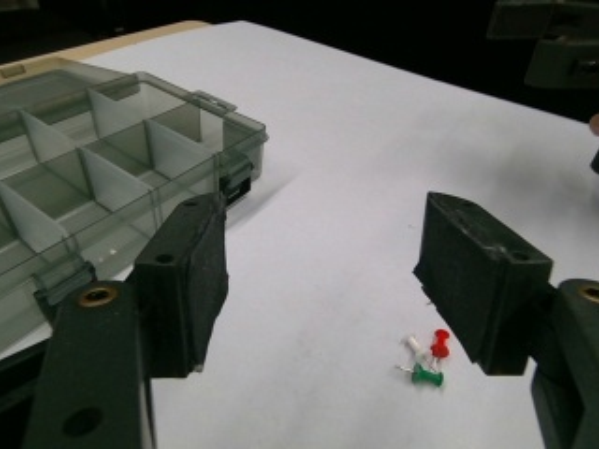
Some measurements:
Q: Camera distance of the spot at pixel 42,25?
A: 1063 mm
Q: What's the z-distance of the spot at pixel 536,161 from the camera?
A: 366 mm
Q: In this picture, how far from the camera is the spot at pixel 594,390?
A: 55 mm
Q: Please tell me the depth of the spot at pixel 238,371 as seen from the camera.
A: 187 mm
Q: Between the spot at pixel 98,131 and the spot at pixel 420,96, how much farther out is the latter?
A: 137 mm
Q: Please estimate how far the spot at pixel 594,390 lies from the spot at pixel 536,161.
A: 366 mm
